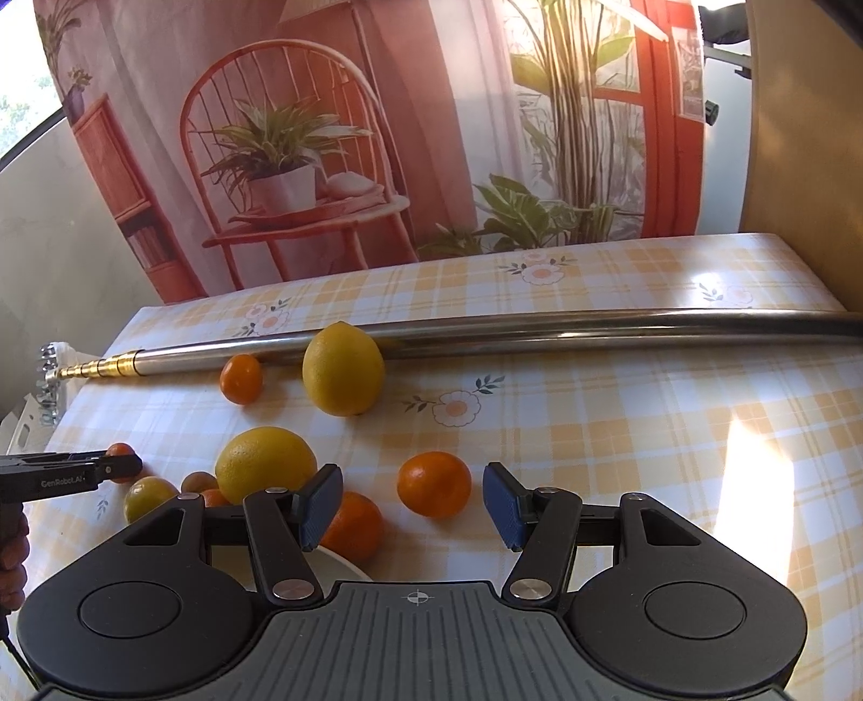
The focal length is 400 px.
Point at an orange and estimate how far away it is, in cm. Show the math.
Position in the image: (432, 485)
Edges: (397, 484), (471, 484)
Size in pixels = 471 − 397 = 74 px
Physical size ≈ 3.8 cm
Distance from the camera = focal length × physical size / size in pixels = 400 × 3.8 / 74 = 20.5 cm
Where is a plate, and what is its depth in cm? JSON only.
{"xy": [330, 568], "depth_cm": 17.8}
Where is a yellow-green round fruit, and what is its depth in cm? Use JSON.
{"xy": [148, 493], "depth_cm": 21.2}
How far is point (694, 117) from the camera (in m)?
0.390
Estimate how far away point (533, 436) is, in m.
0.230
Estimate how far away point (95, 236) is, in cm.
87.7
